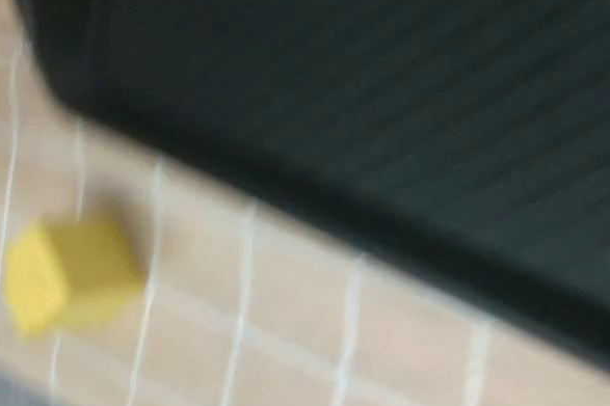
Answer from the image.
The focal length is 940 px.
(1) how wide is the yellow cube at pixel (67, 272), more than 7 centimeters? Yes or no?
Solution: No.
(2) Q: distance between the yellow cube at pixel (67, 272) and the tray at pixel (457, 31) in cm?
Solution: 19.0 centimeters.
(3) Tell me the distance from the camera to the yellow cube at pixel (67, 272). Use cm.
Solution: 37.5 centimeters.
